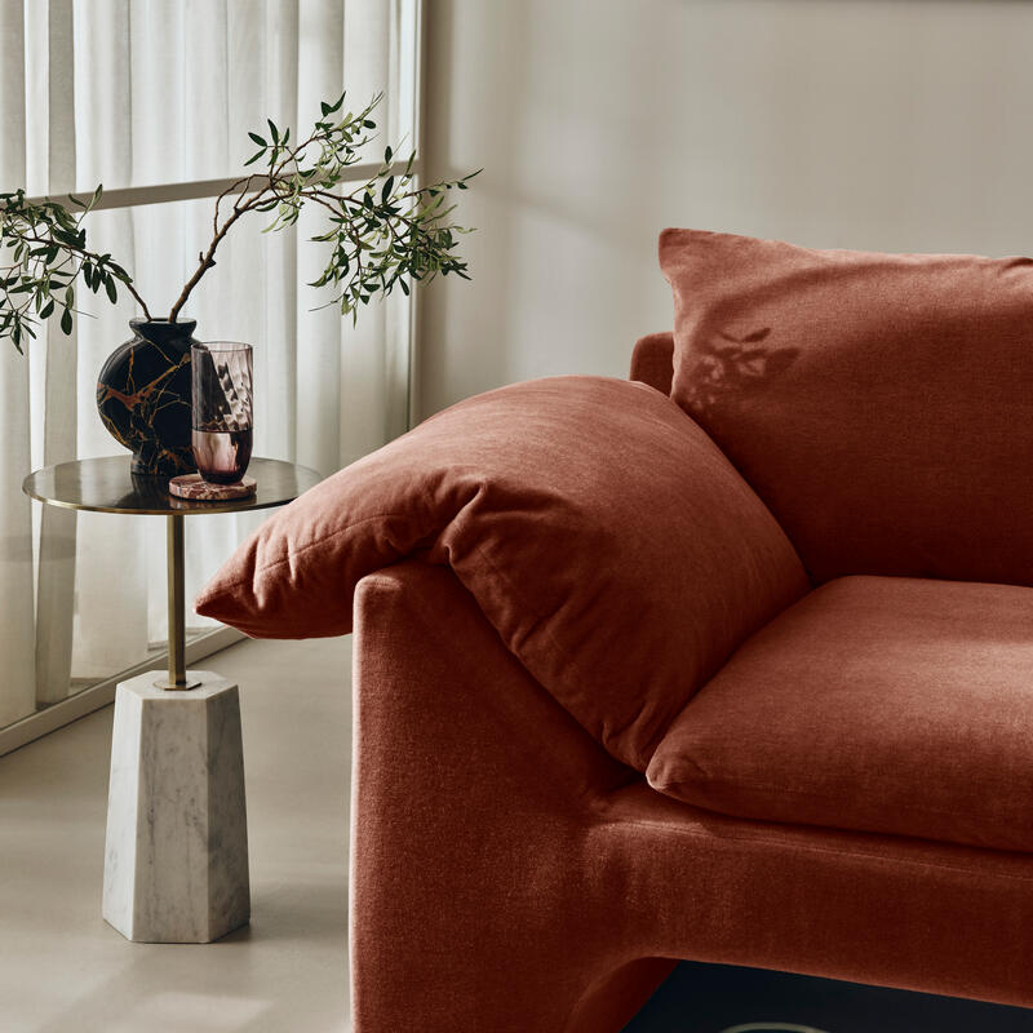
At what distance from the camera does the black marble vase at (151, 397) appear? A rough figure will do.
Close to 262 centimetres.
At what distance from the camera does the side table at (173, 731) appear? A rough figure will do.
Close to 255 centimetres.
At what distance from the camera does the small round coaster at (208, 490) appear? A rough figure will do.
Close to 256 centimetres.
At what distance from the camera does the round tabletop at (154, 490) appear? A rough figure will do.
Close to 260 centimetres.
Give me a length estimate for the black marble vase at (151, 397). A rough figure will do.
My estimate is 19 centimetres.
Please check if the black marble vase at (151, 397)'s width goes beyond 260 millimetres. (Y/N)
N.
